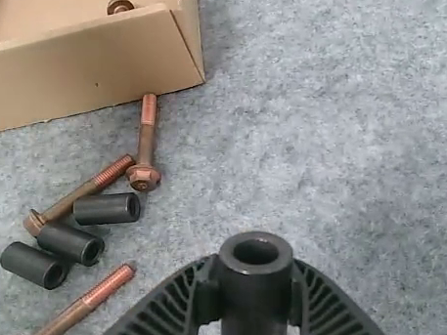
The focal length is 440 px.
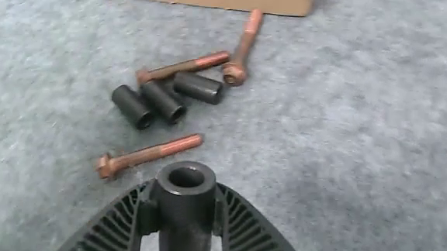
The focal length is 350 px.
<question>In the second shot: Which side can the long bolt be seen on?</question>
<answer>Left</answer>
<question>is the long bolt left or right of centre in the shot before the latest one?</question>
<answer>Left</answer>
